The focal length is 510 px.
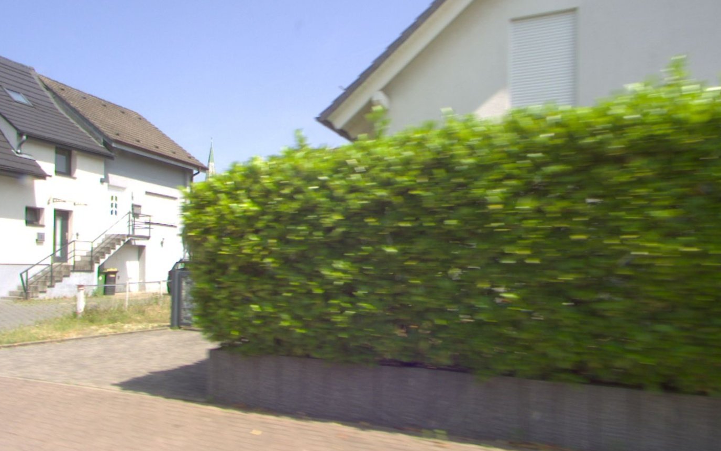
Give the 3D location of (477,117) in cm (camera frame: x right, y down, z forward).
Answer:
(95, -85, 429)

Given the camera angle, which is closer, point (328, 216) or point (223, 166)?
point (328, 216)

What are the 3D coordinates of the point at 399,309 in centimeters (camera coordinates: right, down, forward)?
(34, 70, 446)

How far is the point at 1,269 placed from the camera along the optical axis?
56.4 feet

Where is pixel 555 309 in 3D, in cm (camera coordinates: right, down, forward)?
(147, 62, 390)

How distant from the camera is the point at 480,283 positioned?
411 cm

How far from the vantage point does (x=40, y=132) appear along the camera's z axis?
18369mm

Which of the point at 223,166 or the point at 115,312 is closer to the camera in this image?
the point at 223,166

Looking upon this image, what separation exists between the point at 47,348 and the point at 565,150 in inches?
335

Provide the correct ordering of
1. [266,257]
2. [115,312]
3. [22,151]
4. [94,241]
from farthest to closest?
[94,241]
[22,151]
[115,312]
[266,257]

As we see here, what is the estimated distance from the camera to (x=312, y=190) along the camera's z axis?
185 inches

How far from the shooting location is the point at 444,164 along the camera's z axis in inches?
174

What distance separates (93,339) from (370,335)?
7424mm

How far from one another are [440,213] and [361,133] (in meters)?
1.09

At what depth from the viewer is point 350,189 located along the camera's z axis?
4.51 metres

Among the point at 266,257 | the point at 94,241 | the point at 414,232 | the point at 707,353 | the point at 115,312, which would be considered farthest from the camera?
the point at 94,241

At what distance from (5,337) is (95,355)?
2.54m

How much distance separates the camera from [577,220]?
378 centimetres

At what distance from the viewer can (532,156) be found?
12.9 feet

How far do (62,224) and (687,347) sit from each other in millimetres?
21277

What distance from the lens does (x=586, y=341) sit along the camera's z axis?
12.6 feet

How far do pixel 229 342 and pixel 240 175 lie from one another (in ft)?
5.68

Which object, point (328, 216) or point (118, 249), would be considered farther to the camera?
point (118, 249)
